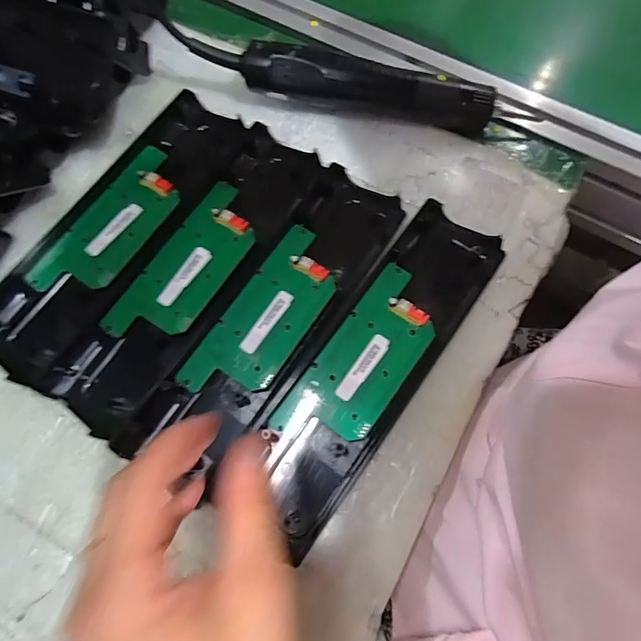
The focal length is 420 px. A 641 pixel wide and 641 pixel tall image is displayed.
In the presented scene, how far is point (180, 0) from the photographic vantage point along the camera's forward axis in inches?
16.41

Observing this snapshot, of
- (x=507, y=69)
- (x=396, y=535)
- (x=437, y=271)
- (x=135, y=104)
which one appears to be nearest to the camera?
(x=396, y=535)

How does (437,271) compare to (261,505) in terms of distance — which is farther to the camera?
(437,271)

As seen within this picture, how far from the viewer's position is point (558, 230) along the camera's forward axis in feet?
1.038

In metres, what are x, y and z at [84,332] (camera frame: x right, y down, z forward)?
(-0.163, 0.008, 0.287)

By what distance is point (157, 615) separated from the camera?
0.418 ft

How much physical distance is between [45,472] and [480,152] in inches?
15.45

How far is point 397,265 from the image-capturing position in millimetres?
295

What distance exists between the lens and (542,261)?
30.8 centimetres

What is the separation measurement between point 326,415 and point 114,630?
0.155m

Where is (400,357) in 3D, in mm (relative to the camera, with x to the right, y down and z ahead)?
(52, 24, 274)

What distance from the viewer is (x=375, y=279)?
0.294 meters

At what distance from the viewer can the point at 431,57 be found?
37.7cm

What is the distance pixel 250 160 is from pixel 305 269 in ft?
0.348

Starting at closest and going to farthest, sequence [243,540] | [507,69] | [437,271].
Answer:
[243,540] < [437,271] < [507,69]

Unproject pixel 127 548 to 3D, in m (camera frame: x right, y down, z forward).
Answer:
(-0.065, 0.076, 0.139)

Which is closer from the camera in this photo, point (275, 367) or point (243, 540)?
point (243, 540)

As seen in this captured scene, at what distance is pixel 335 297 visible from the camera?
293 millimetres

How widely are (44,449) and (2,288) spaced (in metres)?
0.117

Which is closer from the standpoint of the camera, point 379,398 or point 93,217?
point 379,398

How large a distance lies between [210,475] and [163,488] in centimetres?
1.7

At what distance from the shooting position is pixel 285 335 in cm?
28.2

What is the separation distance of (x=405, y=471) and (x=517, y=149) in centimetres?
27.0
